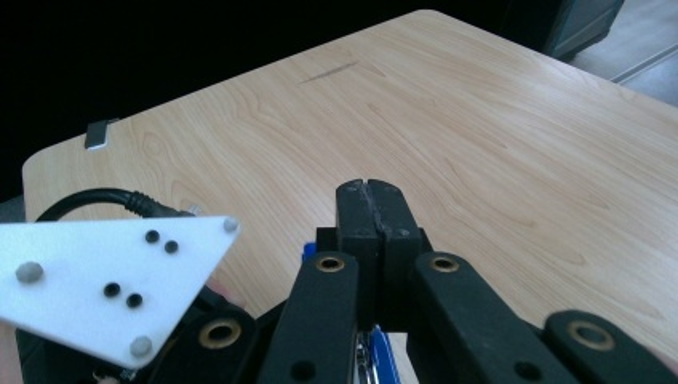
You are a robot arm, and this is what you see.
Query: Is the point at <131, 224> nearer to the point the photo was taken from than the point at <570, 264>? Return a boolean.
Result: True
Query: 75 cm: is the point at <125, 124> farther than that from the camera? Return a boolean.
Result: False
Query: what depth is the point at <269, 282> at
Roughly is fine. Use a full sentence.
Result: The point at <269, 282> lies at roughly 26 cm from the camera.
Query: I want to know how far the point at <443, 220> is from the camera. Roughly is fine. Use a full sentence.
Result: The point at <443, 220> lies at roughly 29 cm from the camera.
